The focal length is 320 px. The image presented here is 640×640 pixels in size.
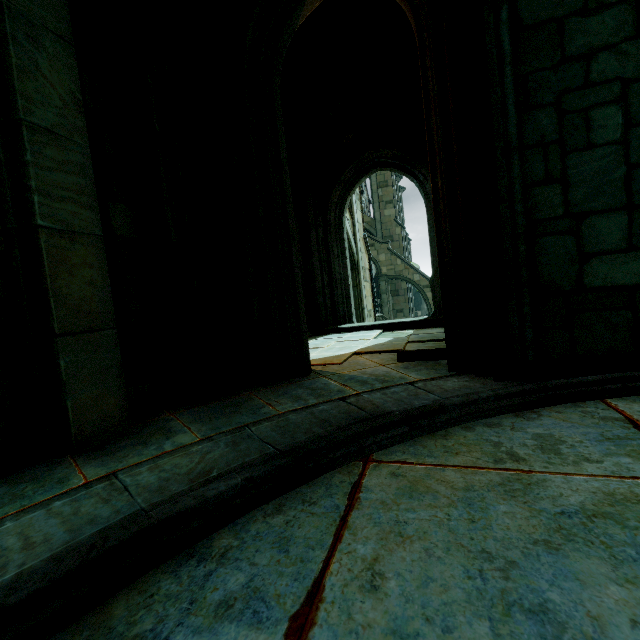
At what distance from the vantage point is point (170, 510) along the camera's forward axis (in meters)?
1.46

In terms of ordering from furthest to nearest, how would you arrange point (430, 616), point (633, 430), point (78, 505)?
point (633, 430) > point (78, 505) > point (430, 616)

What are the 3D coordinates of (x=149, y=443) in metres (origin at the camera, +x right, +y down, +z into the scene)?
(-1.32, 0.96, 2.48)

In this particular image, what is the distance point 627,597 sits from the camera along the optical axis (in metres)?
0.98

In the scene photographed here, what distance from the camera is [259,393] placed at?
3.57 metres

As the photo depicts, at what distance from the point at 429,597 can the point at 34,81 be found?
3.89 metres

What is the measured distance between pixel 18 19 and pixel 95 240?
158 centimetres

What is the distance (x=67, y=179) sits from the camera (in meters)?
2.54

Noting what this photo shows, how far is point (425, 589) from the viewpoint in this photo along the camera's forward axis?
1079 mm

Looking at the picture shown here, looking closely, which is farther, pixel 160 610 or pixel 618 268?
pixel 618 268

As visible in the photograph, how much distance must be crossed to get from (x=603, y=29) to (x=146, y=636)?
4.58 meters

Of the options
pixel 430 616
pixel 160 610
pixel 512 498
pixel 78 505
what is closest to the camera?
pixel 430 616

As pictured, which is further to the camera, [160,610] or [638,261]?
[638,261]

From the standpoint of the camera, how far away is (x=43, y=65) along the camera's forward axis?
96.3 inches

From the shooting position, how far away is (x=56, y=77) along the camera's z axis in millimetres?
2527

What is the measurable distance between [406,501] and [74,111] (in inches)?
147

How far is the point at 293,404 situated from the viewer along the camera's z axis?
3037 mm

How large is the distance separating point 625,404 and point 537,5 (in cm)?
326

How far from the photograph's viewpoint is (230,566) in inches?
50.1

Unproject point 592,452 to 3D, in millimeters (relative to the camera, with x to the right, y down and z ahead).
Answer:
(1515, 737, 1779)

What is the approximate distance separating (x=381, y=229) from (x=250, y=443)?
31.9 m

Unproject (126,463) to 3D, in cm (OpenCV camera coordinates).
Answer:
(-131, 97, 217)

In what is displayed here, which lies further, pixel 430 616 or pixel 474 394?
pixel 474 394
